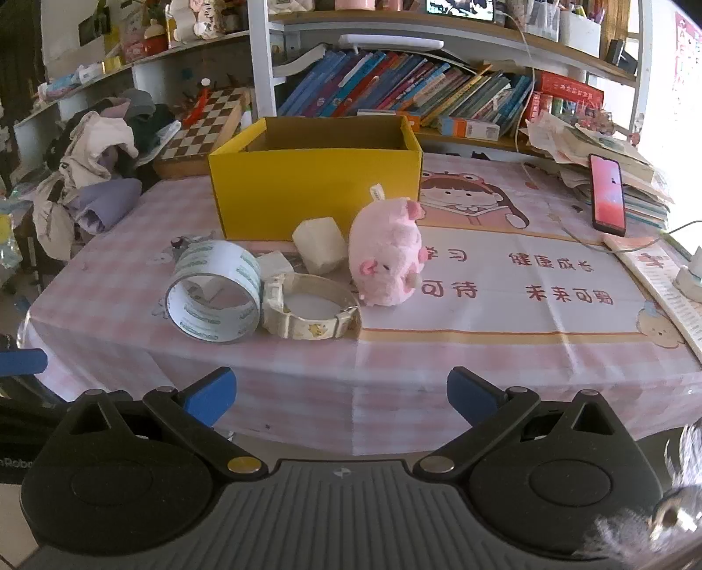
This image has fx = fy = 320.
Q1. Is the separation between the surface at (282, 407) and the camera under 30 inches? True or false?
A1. true

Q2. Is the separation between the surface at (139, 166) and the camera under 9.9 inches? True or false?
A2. false

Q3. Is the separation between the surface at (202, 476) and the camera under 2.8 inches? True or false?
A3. true

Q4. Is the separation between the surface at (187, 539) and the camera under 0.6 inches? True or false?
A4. false

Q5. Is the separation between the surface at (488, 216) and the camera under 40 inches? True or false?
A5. true

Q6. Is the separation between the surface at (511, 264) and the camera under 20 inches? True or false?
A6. true

